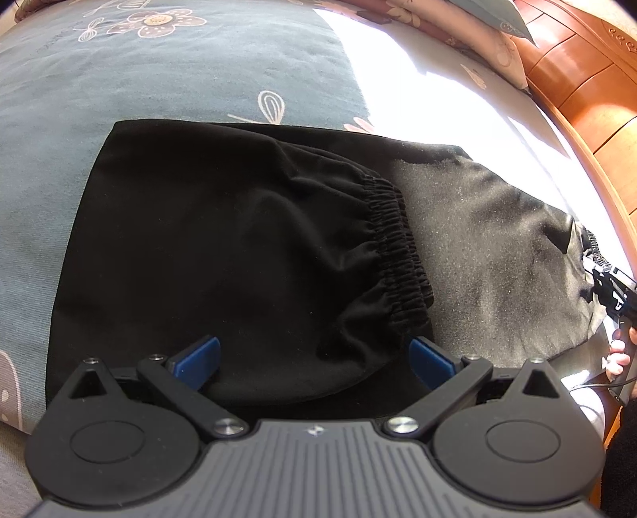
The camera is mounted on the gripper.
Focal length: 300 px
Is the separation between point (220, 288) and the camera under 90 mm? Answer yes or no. No.
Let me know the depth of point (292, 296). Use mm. 181
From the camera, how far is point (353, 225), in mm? 185
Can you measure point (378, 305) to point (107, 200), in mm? 190
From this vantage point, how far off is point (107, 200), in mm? 163
